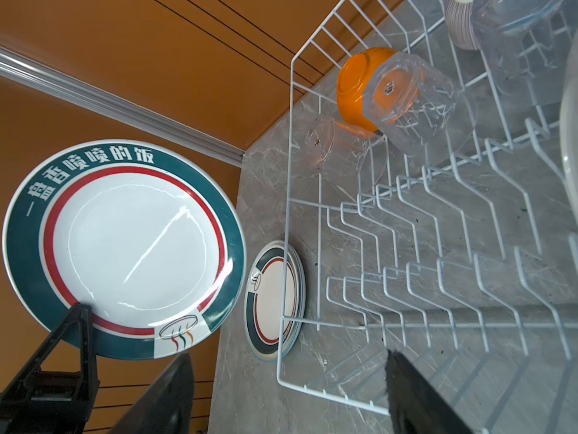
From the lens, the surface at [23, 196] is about 8.7 in away.
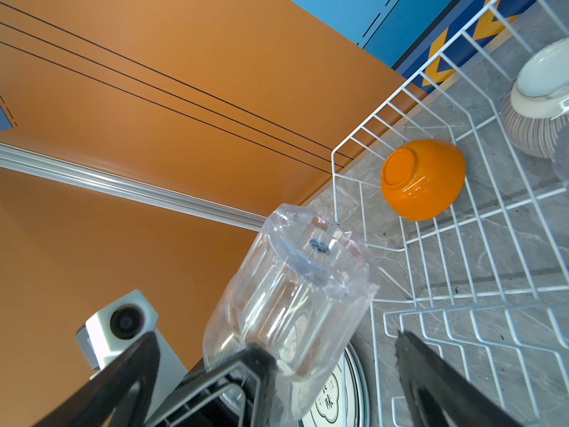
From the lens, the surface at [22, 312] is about 21.0 in away.
